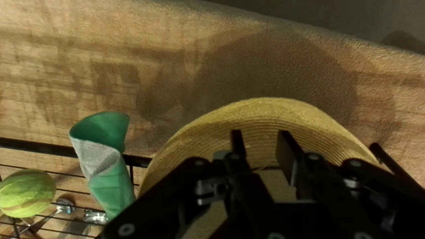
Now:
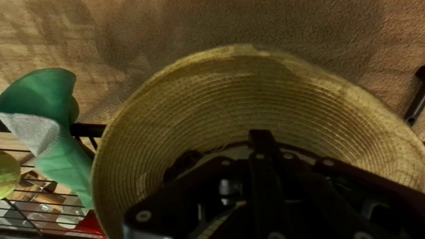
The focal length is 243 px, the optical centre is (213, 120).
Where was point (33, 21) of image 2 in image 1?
[91, 77]
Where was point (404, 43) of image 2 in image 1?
[360, 127]
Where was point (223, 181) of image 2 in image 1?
on the gripper
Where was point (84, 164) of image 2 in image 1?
[128, 186]
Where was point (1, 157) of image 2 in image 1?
[47, 177]
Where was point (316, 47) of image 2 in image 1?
hidden
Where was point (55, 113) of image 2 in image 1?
[114, 144]
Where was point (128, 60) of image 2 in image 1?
[158, 114]
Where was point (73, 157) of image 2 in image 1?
[123, 178]
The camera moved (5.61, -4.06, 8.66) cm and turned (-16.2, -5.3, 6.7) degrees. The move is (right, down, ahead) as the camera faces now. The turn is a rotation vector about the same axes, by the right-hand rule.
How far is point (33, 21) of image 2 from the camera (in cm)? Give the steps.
Same point in image 1: (91, 77)
Lens distortion: small
Corrected for the turn = (91, 77) rotated by (16.2, 5.3, -6.7) degrees = (101, 19)
Disparity in x = 101 - 33 = 68 px
Pixels from centre = 101 - 213 = -112 px
Depth = (focal length * move right - pixels from centre * move ahead) / disparity = (243 * 5.61 - (-112) * 8.66) / 68 = (1363.23 - (-969.92)) / 68 = 2333.15 / 68 = 34.3 cm
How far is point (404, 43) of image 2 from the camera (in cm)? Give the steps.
Same point in image 1: (360, 127)
Lens distortion: small
Corrected for the turn = (360, 127) rotated by (16.2, 5.3, -6.7) degrees = (396, 34)
Disparity in y = 34 - 43 = -9 px, too small to triangulate
Estimated depth ~ 28.3 cm
